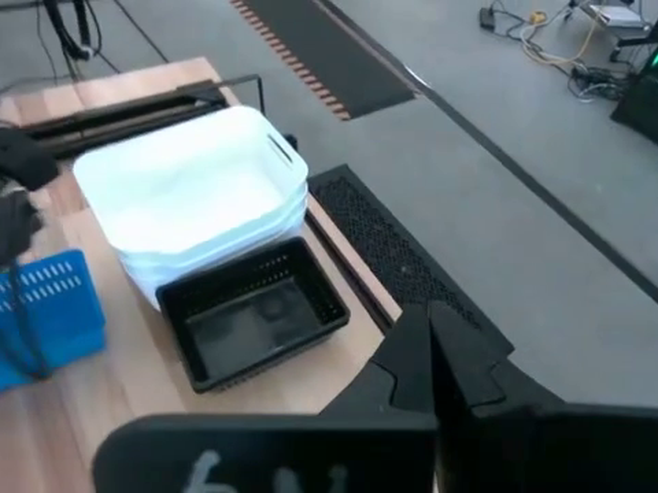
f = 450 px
* **lens-to-point [82, 307] distance:** 541 mm
* **camera depth of point [559, 186]:** 1968 mm
* **nearer of point [276, 119] and point [25, 425]:** point [25, 425]
* **camera range to point [621, 359]:** 1449 mm
* **point [361, 225] range from camera:** 1003 mm
* **point [10, 408] observed depth:** 476 mm
